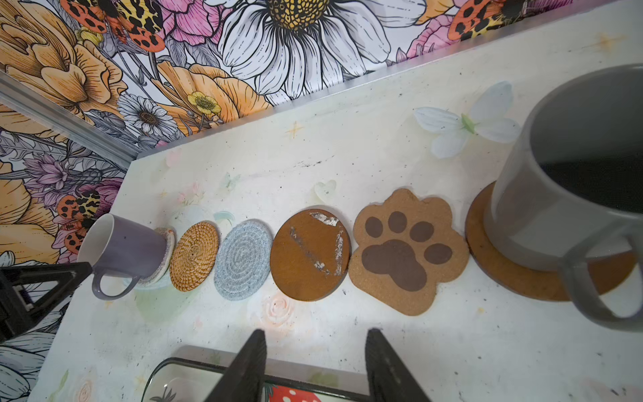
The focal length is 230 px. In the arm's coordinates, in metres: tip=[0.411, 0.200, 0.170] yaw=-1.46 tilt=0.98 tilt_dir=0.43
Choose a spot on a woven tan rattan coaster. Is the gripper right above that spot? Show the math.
Woven tan rattan coaster: pixel (197, 247)
Spot straight below the gripper: (380, 332)
Gap right in the picture ≈ -0.285 m
Gap up in the picture ≈ 0.119 m
Picture right, in the arm's axes = (cos(yaw), sin(yaw)) = (cos(-1.46), sin(-1.46)) = (0.111, -0.994)
Picture up, in the arm's axes = (-sin(yaw), cos(yaw)) = (0.994, 0.111)
Move = gap right * picture right + gap up * picture up = -0.285 * (0.111, -0.994) + 0.119 * (0.994, 0.111) = (0.087, 0.296) m
Target = tip + move = (0.411, 0.200) + (0.087, 0.296) = (0.498, 0.496) m
Length of the move = sqrt(0.087^2 + 0.296^2) = 0.309 m
Lined up (within 0.02 m)? 0.309 >= 0.02, so no
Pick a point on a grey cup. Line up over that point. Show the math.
Grey cup: pixel (124, 247)
Spot straight below the gripper: (380, 332)
Gap right in the picture ≈ -0.357 m
Gap up in the picture ≈ 0.111 m
Picture right, in the arm's axes = (cos(yaw), sin(yaw)) = (cos(-1.46), sin(-1.46)) = (0.111, -0.994)
Picture up, in the arm's axes = (-sin(yaw), cos(yaw)) = (0.994, 0.111)
Move = gap right * picture right + gap up * picture up = -0.357 * (0.111, -0.994) + 0.111 * (0.994, 0.111) = (0.071, 0.367) m
Target = tip + move = (0.411, 0.200) + (0.071, 0.367) = (0.482, 0.567) m
Length of the move = sqrt(0.071^2 + 0.367^2) = 0.374 m
Lined up before the move (within 0.02 m)? 0.374 >= 0.02, so no
